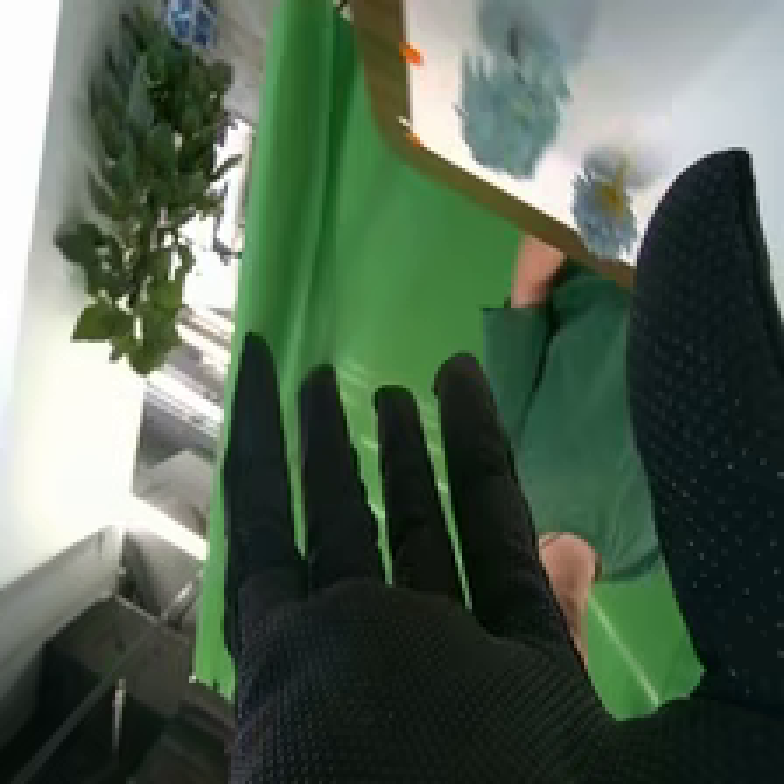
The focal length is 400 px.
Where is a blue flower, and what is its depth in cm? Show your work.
Pixel: (607, 218)
Edge pixels: (575, 211), (631, 211)
Apparent span = 631 - 575 = 56 px
Actual span ≈ 2.8 cm
Distance = focal length * actual span / apparent span = 400 * 2.8 / 56 = 20.0 cm
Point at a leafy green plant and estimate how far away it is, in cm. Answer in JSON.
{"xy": [159, 117], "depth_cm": 264.4}
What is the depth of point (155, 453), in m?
3.881
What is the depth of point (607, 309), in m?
0.745
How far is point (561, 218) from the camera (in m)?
0.309
